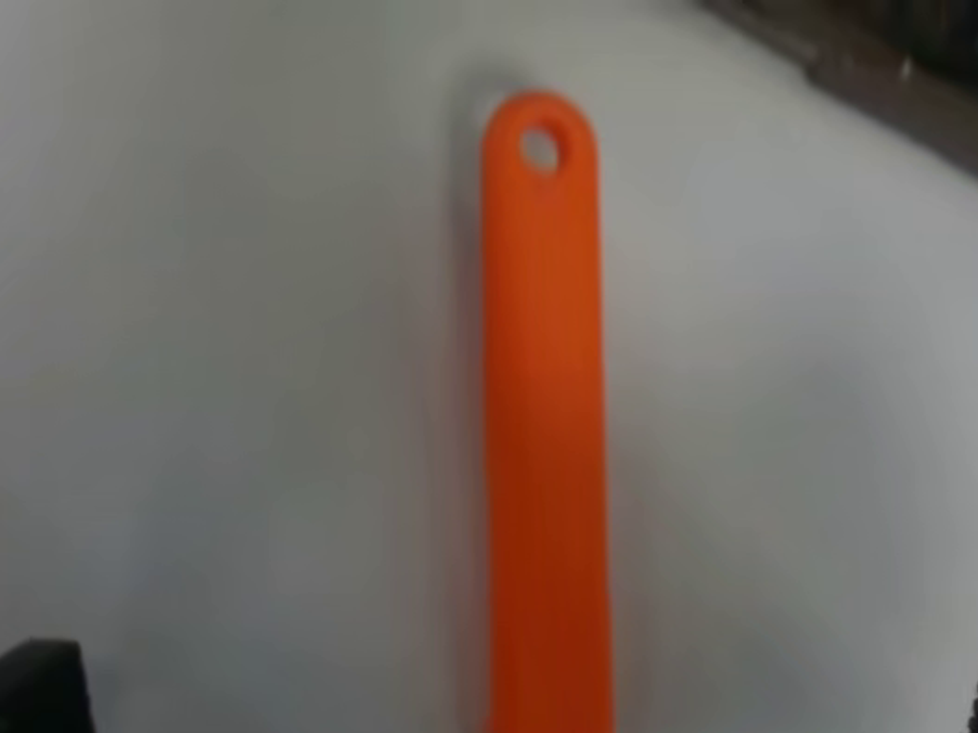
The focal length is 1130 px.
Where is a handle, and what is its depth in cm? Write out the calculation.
Pixel: (546, 448)
Endpoints: (487, 432), (604, 430)
Size in pixels = sqrt((604 - 487)**2 + (432 - 430)**2) = 117 px
Physical size ~ 1.4 cm
Depth = focal length * physical size / size in pixels = 1130 * 1.4 / 117 = 13.5 cm
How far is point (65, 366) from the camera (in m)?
0.138
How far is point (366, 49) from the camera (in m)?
0.152
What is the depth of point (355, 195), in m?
0.149
